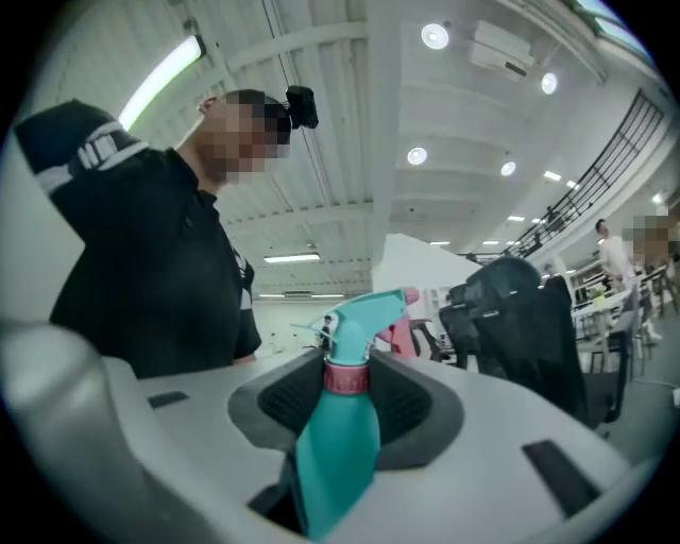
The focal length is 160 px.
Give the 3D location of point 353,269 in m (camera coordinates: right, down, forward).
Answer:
(0.202, -0.031, 4.068)

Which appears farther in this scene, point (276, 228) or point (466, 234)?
point (466, 234)

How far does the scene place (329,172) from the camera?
168.3cm

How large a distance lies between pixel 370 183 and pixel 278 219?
4.750 ft

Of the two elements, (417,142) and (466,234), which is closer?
(417,142)

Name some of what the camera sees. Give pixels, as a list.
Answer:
- pink collar [345,377]

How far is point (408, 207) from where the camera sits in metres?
5.292

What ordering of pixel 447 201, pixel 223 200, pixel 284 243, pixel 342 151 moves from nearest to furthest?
1. pixel 342 151
2. pixel 223 200
3. pixel 284 243
4. pixel 447 201

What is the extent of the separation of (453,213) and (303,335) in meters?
7.328

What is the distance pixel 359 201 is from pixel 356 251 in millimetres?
1459

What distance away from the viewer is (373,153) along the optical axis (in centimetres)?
130.2

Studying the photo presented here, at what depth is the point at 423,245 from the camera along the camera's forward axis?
3994mm

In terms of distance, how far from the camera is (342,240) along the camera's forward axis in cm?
307.4

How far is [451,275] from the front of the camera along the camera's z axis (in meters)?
3.614

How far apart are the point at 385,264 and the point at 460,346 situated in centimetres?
272.1

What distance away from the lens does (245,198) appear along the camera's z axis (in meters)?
1.950

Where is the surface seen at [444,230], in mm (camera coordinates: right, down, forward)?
(3876, -1587, 5593)

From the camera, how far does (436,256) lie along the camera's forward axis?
3848 millimetres
